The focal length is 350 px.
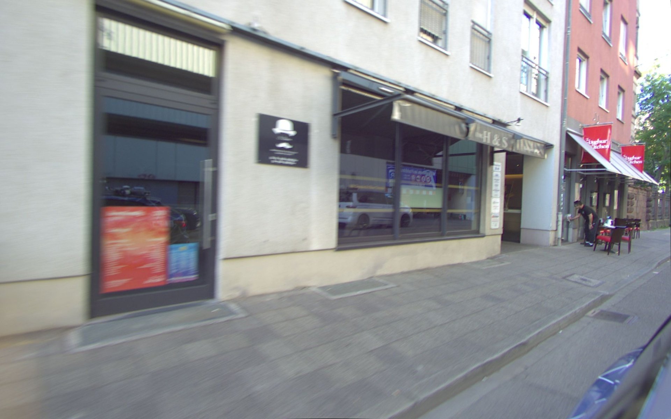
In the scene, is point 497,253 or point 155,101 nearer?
point 155,101

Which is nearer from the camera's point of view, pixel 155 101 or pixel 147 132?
pixel 155 101

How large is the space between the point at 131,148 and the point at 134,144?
18 cm

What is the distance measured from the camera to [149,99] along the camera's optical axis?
12.0ft

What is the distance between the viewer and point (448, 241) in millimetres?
7113

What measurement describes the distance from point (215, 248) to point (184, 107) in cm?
159

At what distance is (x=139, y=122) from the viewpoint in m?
9.73

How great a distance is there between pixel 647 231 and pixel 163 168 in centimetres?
2407

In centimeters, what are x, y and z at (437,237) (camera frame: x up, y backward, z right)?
(-60, -683, 209)

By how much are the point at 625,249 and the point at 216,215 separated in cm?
1274

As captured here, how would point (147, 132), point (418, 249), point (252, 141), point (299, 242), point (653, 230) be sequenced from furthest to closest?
point (653, 230) > point (147, 132) > point (418, 249) > point (299, 242) > point (252, 141)

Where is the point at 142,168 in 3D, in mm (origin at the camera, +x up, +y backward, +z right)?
(880, -8503, -4627)

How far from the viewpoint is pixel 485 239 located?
320 inches

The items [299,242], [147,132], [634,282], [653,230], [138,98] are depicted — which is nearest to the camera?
[138,98]

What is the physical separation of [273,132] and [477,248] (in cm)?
563

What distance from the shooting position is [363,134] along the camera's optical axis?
35.1ft

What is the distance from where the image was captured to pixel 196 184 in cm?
399

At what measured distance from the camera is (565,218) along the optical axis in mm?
10876

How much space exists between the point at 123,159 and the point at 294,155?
12.0 metres

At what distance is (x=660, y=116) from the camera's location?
27.5 meters

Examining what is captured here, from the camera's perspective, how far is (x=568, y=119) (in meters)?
10.8

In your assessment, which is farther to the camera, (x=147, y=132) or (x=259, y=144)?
(x=147, y=132)

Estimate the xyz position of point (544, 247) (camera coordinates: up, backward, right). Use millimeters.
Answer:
(-1164, -10120, 6220)
